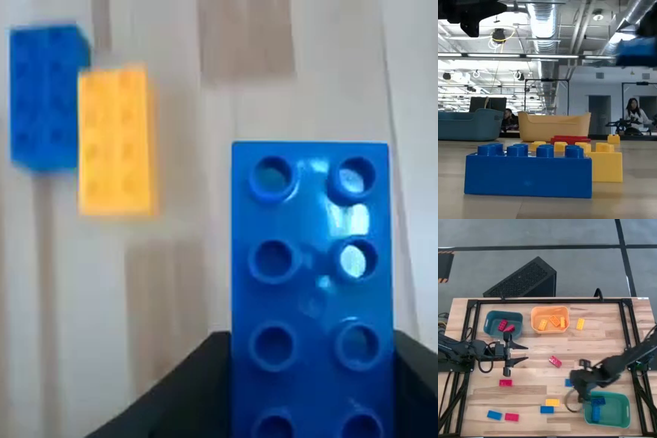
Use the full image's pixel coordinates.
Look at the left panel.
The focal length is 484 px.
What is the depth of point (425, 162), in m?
0.223
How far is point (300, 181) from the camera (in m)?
0.093
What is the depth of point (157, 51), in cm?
23.7
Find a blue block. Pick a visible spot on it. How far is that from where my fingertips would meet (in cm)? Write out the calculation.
Where the fingertips would meet: pixel (296, 352), depth ~ 10.9 cm
Blue block: pixel (310, 300), depth ~ 9.1 cm
Forward = object depth - fingertip depth = 9.1 - 10.9 = -1.8 cm
Right of the fingertips ~ 0.1 cm
Down from the fingertips ~ -1.3 cm
Distance = sqrt(forward**2 + right**2 + down**2) = sqrt((-1.8)**2 + 0.1**2 + (-1.3)**2) = 2.2 cm
